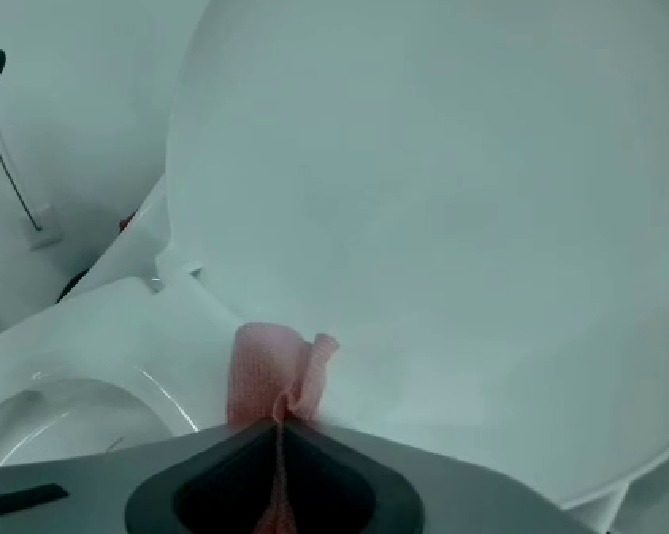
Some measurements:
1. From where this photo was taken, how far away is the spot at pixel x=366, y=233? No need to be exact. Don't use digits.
Five inches.
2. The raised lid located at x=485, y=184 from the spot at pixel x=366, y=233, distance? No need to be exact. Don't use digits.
Two inches.
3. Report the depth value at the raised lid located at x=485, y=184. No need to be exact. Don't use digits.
Four inches.
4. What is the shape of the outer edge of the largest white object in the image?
Rounded, curved outline
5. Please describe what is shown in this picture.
A close view from a gripper shows its dark jaws grasping a pink cloth beside a white toilet with its lid raised, with a pale wall in the background.
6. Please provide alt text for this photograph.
A gripper holds a pink cloth against the raised lid of a white toilet.
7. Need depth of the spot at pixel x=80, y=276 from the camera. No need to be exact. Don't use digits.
Sixteen inches.
